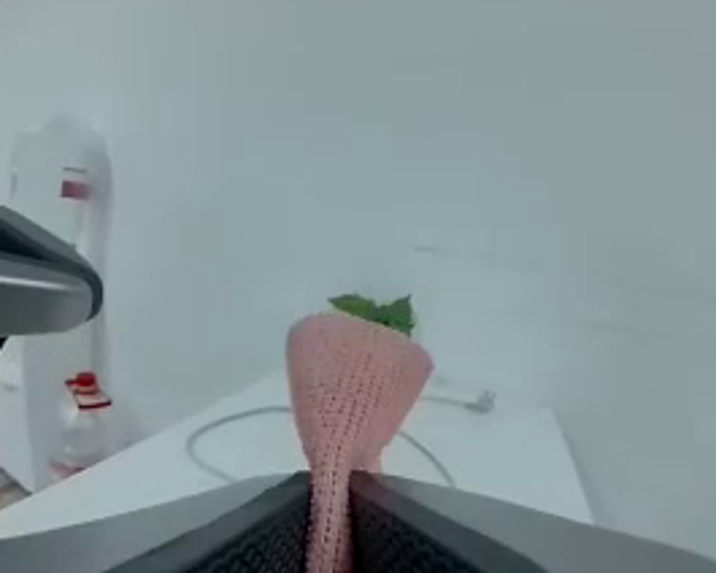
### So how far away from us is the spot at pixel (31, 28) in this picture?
Maybe 143.6 centimetres.

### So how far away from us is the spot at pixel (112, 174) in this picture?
Maybe 128.4 centimetres.

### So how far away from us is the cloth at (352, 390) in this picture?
Maybe 11.7 centimetres.

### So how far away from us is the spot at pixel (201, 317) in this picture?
Maybe 119.2 centimetres.

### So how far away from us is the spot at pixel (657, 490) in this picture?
Maybe 82.1 centimetres.

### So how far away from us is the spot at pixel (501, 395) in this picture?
Maybe 92.5 centimetres.

